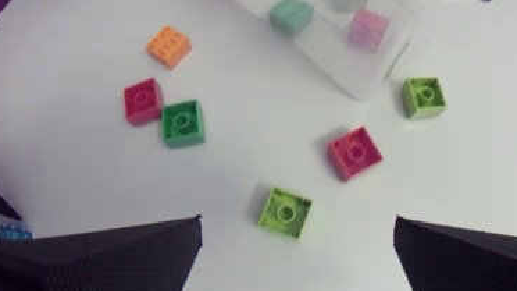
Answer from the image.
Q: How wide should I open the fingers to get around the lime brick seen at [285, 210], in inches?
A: I'd say 1.3 in.
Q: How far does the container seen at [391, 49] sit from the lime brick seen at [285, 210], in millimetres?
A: About 136 mm.
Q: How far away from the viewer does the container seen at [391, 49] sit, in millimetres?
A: Roughly 186 mm.
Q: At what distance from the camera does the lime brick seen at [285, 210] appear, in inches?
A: It's 9.1 in away.
